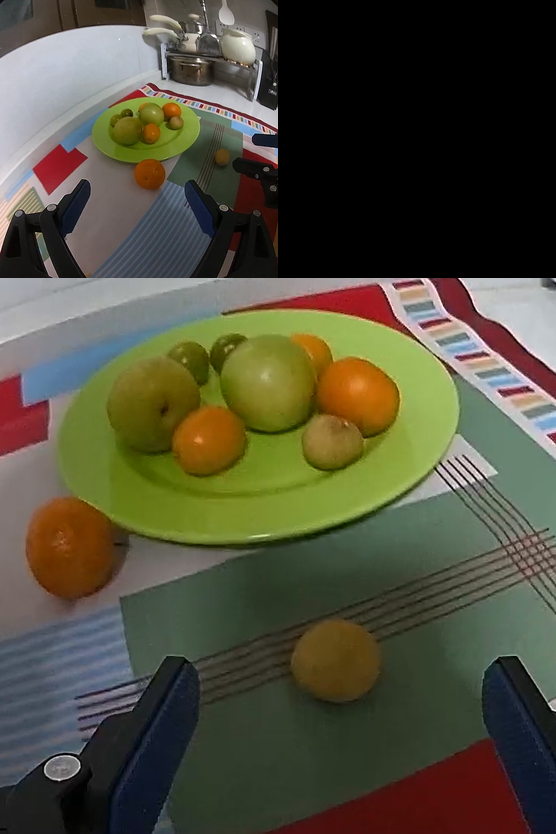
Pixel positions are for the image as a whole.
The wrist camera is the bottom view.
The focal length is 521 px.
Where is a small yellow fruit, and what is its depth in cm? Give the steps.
Pixel: (336, 662)
Endpoints: (296, 641), (377, 681)
Apparent size = sqrt((377 - 296)**2 + (681 - 641)**2) = 90 px
True size ~ 2.9 cm
Distance from the camera = focal length * true size / apparent size = 521 * 2.9 / 90 = 16.8 cm
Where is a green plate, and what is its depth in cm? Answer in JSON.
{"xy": [419, 415], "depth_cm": 26.4}
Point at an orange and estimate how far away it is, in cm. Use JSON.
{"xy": [72, 546], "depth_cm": 18.3}
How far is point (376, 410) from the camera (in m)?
0.246
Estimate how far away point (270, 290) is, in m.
0.371
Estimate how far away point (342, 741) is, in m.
0.161
